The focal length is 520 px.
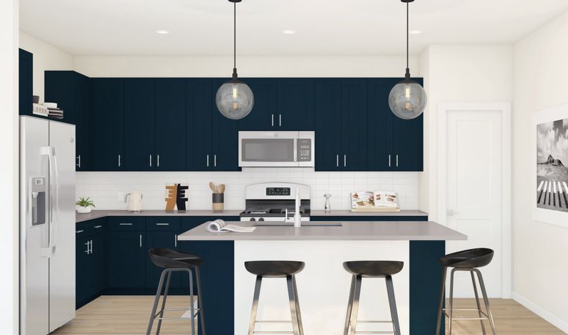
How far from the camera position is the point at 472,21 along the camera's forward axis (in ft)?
15.7

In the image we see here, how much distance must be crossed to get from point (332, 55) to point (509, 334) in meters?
3.66

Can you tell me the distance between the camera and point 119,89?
624cm

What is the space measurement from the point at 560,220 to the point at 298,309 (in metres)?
2.52

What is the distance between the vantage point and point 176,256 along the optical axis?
4.05 meters

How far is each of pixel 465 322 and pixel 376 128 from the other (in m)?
2.44

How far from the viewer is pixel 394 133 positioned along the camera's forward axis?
608 cm

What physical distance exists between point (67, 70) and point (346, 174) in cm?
354

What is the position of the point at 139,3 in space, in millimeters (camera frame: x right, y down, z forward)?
(-1199, -1367, 4407)

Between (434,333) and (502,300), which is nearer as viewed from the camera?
(434,333)

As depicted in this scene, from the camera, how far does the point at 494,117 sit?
5660 millimetres

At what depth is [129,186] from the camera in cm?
651

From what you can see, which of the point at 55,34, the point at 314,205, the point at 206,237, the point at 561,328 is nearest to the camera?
the point at 206,237

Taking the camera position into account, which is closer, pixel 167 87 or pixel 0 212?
pixel 0 212

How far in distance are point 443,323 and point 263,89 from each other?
3.33m

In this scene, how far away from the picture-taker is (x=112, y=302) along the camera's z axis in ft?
18.4

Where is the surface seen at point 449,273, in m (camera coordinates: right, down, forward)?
(1.80, 1.15, 5.52)

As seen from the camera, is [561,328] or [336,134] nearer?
[561,328]

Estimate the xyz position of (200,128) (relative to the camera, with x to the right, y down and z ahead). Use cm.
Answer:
(-99, -47, 622)

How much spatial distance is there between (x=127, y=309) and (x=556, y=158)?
4.37 metres

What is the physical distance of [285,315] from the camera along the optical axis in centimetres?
402

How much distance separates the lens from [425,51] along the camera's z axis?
5899 mm

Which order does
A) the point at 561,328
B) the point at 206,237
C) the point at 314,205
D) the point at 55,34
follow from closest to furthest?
1. the point at 206,237
2. the point at 561,328
3. the point at 55,34
4. the point at 314,205
